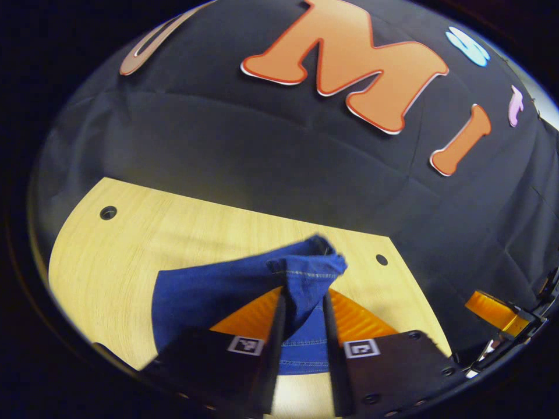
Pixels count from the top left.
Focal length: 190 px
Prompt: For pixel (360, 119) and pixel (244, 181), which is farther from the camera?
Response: Pixel (244, 181)

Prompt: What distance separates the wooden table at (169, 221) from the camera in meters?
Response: 0.41 m

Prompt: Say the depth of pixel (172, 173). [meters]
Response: 0.41 m

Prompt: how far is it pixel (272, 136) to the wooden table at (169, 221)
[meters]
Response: 0.34 m

